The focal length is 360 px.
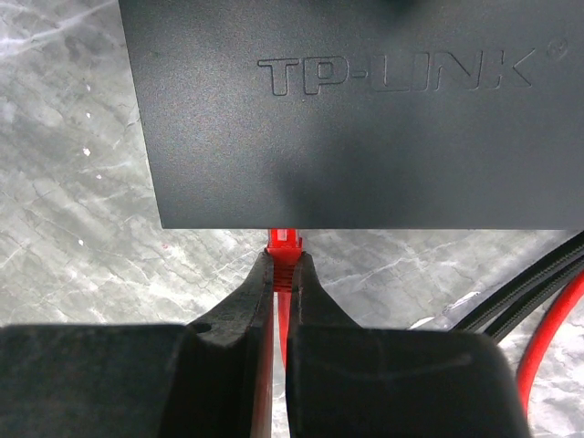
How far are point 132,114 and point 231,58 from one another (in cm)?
5.8

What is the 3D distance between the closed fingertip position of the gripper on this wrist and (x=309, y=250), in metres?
0.012

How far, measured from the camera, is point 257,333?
7.1cm

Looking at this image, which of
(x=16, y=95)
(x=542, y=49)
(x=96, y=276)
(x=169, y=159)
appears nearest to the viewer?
(x=542, y=49)

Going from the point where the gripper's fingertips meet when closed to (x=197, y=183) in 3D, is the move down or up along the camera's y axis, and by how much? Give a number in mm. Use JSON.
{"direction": "up", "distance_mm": 30}

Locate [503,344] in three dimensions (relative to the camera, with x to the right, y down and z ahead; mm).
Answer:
(94, 58, 163)

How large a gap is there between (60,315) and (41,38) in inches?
5.15

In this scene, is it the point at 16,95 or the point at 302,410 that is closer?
the point at 302,410

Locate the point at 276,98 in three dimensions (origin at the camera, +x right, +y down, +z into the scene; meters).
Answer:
(-0.007, -0.036, 0.108)

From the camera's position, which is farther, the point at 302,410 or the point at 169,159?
the point at 169,159

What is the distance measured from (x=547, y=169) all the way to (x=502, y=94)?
28mm

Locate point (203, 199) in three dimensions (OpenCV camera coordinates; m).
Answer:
(-0.032, -0.006, 0.123)

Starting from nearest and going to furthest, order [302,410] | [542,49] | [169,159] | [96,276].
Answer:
[302,410]
[542,49]
[169,159]
[96,276]

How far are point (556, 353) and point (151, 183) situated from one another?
0.195m

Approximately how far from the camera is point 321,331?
3.4 centimetres

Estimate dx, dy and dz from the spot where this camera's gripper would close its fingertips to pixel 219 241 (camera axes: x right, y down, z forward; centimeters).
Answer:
(-2.9, -0.8, 0.9)

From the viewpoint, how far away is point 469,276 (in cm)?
15.2

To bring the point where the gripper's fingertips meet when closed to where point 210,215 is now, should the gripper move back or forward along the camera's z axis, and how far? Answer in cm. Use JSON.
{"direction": "back", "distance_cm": 2.4}

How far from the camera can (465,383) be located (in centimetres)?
3.0

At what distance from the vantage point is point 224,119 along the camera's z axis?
0.112m

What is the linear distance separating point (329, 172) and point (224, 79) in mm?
43

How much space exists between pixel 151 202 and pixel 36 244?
0.066 meters

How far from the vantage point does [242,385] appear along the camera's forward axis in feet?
0.182

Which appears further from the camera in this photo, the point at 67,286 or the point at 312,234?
the point at 67,286

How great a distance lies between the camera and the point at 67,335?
0.110ft

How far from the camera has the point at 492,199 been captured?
113mm

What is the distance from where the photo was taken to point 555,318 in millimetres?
153
